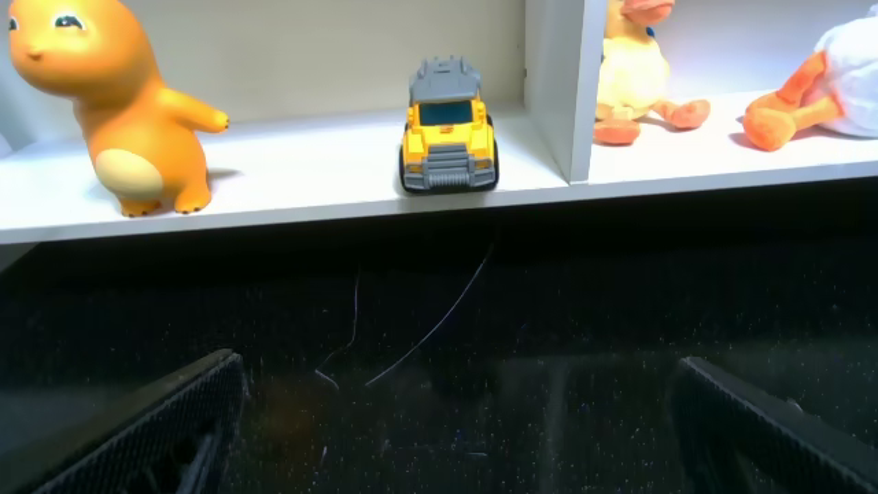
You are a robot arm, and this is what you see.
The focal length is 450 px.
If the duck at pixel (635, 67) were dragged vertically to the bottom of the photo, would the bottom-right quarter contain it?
Yes.

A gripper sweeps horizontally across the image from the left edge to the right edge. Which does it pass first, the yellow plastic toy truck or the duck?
The yellow plastic toy truck.

